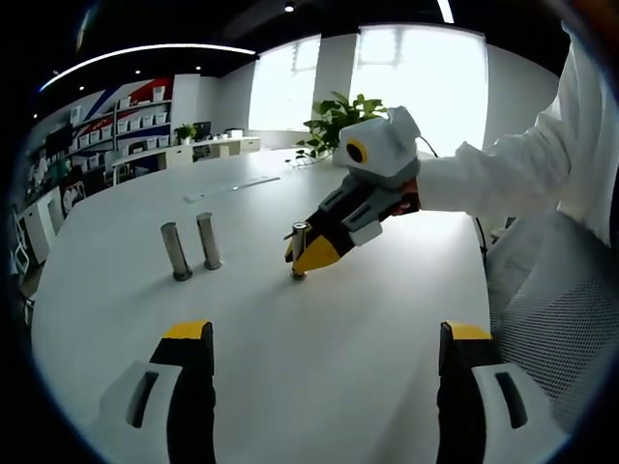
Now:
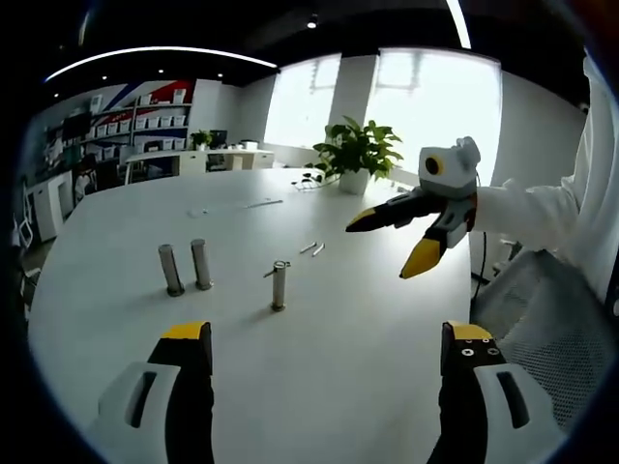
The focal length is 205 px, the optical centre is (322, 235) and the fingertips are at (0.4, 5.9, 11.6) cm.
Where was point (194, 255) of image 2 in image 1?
[201, 232]
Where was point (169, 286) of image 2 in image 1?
[176, 270]
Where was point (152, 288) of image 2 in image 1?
[156, 276]
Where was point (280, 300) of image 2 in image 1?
[300, 267]
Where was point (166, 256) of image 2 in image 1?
[170, 236]
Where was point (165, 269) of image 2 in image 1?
[170, 251]
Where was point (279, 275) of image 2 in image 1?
[299, 236]
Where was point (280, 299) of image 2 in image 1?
[301, 265]
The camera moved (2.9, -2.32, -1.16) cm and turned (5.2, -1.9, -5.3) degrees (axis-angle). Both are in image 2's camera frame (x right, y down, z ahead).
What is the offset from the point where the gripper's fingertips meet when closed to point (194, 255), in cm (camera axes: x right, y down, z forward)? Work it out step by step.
Same point in image 1: (201, 232)
Lens distortion: too large to triangulate
Depth ~ 21.1 cm
Right of the camera ~ -15.3 cm
Down from the camera ~ 2.4 cm
Offset = (right, down, depth) - fingertips = (-15.3, 2.4, 21.1) - (0.4, 5.9, 11.6) = (-15.7, -3.5, 9.5) cm
Between the fingers? no
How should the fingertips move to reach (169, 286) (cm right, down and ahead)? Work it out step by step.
Same point in image 1: (176, 270)
Lens distortion: too large to triangulate
Depth ~ 20.0 cm
Right of the camera ~ -19.3 cm
Down from the camera ~ 6.4 cm
Offset = (right, down, depth) - fingertips = (-19.3, 6.4, 20.0) - (0.4, 5.9, 11.6) = (-19.7, 0.5, 8.4) cm
Between the fingers? no
